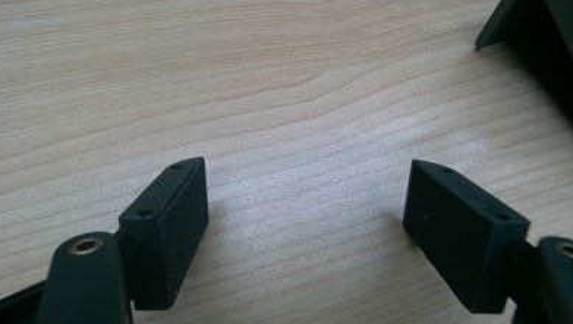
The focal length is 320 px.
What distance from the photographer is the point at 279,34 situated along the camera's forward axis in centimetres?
15.0

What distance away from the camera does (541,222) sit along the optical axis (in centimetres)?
10.9

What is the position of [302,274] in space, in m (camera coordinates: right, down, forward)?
(0.005, 0.035, 0.099)

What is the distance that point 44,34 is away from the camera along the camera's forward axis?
0.478 ft

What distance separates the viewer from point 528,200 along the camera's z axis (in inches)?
4.45

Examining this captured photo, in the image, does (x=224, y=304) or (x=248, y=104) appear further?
(x=248, y=104)

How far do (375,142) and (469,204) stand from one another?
5.8cm

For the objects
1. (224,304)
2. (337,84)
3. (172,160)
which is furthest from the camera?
(337,84)

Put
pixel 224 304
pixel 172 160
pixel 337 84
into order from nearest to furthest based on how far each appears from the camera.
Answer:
1. pixel 224 304
2. pixel 172 160
3. pixel 337 84

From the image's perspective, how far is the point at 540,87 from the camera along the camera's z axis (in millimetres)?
138

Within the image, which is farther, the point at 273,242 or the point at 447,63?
the point at 447,63

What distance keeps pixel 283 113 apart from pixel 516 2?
0.10 m

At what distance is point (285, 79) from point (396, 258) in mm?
83

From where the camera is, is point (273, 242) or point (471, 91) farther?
point (471, 91)

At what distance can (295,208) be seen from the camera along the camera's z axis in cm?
10.9

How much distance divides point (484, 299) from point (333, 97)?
0.292 ft

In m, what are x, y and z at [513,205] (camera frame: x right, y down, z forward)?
(0.079, 0.015, 0.112)

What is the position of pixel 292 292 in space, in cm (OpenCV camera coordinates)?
(0.2, 3.9, 9.6)

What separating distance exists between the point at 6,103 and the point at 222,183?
0.321 feet

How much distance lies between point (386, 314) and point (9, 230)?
12.3 centimetres

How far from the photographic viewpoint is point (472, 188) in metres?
0.07

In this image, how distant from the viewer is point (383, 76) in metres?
0.14

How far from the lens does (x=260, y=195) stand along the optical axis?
0.363 feet
